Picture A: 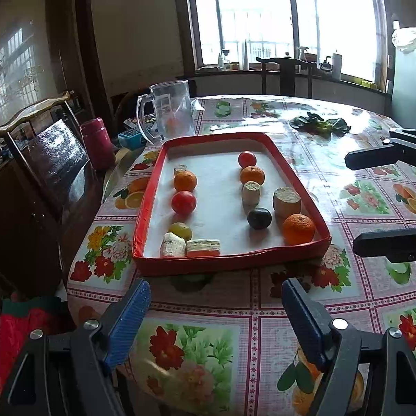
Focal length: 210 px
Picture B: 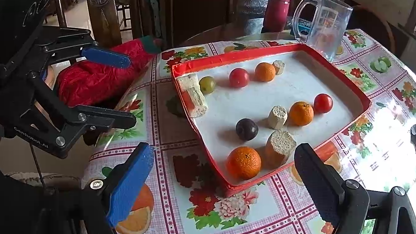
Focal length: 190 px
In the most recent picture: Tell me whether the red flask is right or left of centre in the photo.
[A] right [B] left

A

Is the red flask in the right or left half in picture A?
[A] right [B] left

B

